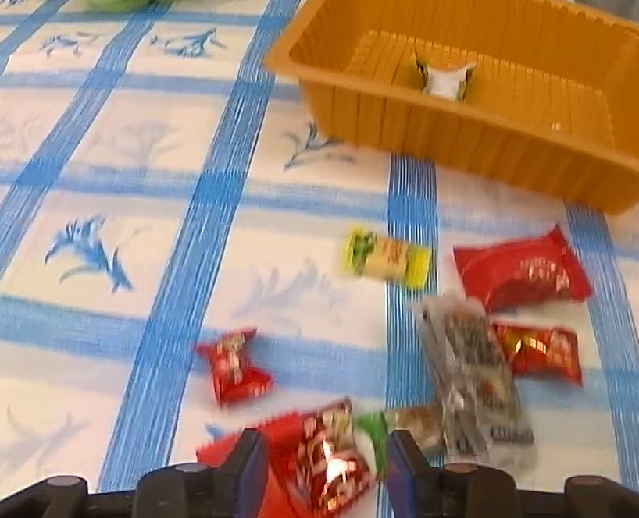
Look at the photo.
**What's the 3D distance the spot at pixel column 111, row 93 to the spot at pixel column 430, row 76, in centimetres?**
23.5 cm

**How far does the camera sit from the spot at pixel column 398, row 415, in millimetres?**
240 mm

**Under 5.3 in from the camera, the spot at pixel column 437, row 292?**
no

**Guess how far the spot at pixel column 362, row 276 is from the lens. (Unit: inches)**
12.1 in

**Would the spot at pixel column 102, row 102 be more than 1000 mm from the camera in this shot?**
no

